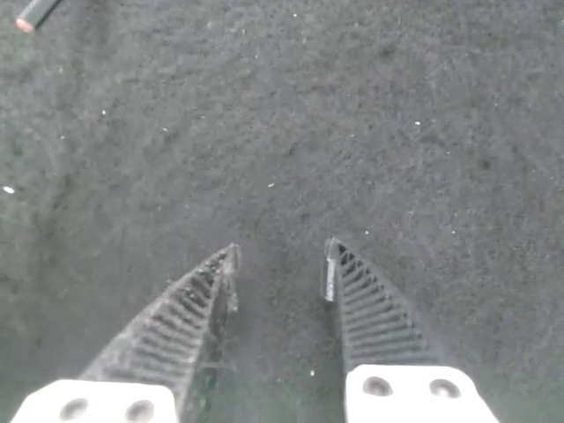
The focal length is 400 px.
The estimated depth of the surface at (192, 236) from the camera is 13.4 centimetres.
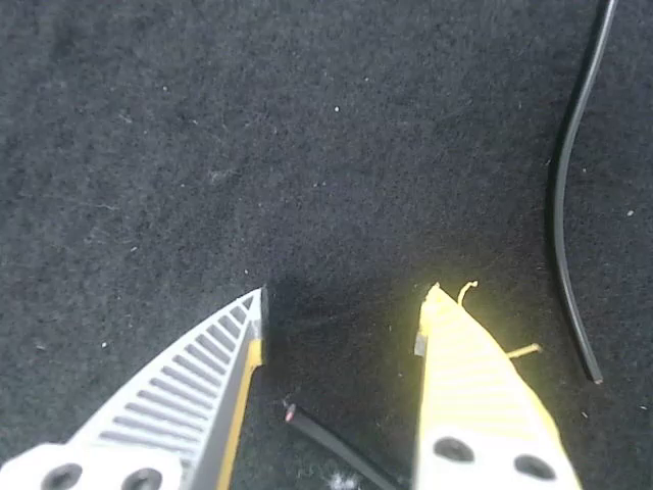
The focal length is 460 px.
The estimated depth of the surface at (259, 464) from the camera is 13.0 centimetres.
